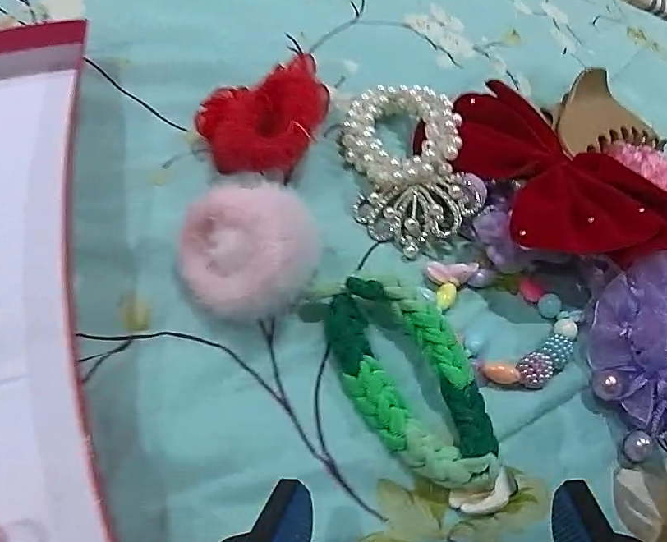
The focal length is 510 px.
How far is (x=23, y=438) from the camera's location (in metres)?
0.136

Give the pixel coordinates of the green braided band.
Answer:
(406, 381)

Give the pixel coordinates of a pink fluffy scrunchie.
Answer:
(246,250)

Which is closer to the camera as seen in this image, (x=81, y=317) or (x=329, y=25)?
(x=81, y=317)

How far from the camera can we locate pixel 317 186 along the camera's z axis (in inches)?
8.30

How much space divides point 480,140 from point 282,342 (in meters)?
0.117

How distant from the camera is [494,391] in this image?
0.167m

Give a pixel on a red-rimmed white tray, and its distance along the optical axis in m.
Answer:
[76,43], 0.217 m

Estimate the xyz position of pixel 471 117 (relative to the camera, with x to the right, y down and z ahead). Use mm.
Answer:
(61, -74, 226)

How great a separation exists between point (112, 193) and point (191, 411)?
0.329 feet

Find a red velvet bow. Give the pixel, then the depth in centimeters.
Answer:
(570,183), 18.9 centimeters

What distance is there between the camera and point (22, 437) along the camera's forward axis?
0.136 metres

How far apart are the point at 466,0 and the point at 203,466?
322 mm

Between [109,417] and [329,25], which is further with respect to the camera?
[329,25]

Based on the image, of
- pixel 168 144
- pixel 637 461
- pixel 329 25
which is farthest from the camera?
pixel 329 25

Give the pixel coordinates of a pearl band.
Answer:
(402, 143)

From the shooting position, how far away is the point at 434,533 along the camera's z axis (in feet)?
0.450

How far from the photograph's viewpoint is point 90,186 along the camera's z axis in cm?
19.5

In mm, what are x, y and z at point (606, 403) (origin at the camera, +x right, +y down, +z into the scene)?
(104, 49, 169)

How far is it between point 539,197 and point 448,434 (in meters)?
0.098

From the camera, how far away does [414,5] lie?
28.7 centimetres

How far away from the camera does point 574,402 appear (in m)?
0.167
